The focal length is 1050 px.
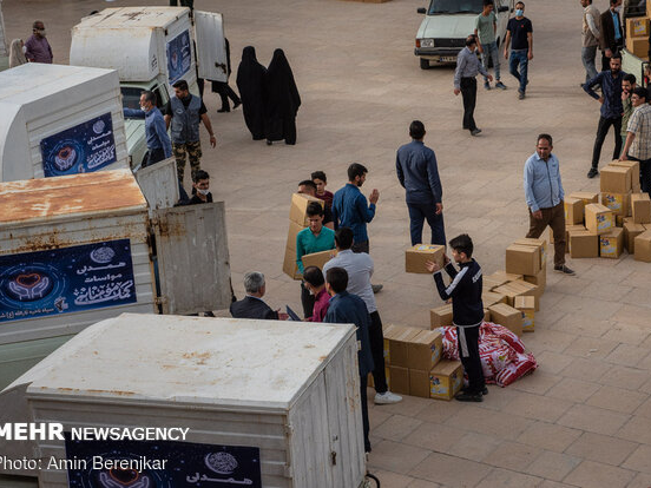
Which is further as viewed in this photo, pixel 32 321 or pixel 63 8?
pixel 63 8

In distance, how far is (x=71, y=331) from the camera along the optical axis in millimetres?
8900

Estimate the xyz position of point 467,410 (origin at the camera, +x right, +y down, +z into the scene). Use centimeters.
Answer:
(127, 149, 935)

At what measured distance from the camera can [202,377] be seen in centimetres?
633

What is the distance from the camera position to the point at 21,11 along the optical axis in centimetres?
3170

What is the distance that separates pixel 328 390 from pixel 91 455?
1502mm

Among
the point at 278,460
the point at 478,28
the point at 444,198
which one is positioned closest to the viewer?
the point at 278,460

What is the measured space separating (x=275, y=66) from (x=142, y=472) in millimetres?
12201

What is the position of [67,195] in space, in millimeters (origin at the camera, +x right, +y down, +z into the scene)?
(-2226, -423, 9080)

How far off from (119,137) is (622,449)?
712 cm

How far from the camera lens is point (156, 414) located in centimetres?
618

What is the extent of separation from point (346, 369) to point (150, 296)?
2.60m

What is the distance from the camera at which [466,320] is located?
922 cm

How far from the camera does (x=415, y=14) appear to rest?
27.5 meters

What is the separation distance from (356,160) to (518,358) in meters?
7.26

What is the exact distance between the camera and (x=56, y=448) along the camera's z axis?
6.51m

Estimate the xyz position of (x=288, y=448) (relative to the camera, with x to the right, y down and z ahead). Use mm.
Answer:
(-214, 1177, 6037)

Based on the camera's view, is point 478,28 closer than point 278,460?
No

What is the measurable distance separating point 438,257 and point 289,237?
5.54ft

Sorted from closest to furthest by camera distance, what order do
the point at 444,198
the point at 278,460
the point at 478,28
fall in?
the point at 278,460 < the point at 444,198 < the point at 478,28

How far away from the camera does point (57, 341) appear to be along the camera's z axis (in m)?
8.93

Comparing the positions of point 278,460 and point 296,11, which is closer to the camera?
point 278,460

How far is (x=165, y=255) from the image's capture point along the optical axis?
9293 mm
